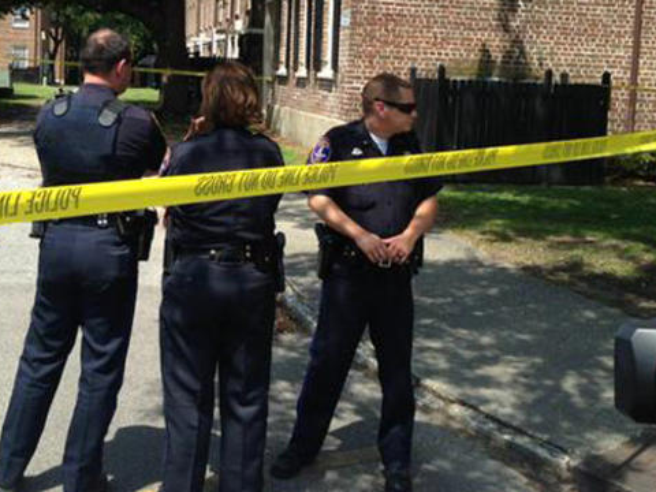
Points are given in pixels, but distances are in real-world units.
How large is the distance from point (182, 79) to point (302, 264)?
68.1 ft

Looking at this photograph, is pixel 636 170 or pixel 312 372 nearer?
pixel 312 372

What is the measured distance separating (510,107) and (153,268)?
28.3 feet

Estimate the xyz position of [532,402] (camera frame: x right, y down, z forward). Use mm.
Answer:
(1172, 898, 5674)

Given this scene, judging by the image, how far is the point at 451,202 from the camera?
42.9ft

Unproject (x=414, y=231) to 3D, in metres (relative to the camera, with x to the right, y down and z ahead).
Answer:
(0.38, -0.06, 4.37)

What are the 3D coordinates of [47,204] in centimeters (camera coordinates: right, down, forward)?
(-99, -15, 346)

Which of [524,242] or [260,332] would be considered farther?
[524,242]

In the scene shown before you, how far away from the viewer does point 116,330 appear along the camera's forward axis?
13.6 feet

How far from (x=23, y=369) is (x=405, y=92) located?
6.72 feet

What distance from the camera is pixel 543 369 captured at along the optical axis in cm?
626

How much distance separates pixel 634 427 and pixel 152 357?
306 cm

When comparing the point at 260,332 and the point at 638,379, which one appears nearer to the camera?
the point at 638,379

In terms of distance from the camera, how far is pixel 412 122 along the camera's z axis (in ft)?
14.5

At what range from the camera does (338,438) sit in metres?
5.15

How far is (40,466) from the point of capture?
462 cm

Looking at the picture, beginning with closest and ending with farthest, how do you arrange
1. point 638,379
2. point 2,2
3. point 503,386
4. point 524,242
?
point 638,379, point 503,386, point 524,242, point 2,2

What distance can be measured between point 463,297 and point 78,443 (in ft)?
14.8

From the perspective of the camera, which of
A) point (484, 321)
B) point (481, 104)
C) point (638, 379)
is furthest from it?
point (481, 104)

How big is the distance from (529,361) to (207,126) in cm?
334

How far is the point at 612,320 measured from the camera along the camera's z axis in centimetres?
745

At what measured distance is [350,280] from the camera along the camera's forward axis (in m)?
4.42

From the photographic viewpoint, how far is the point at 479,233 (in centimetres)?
1088
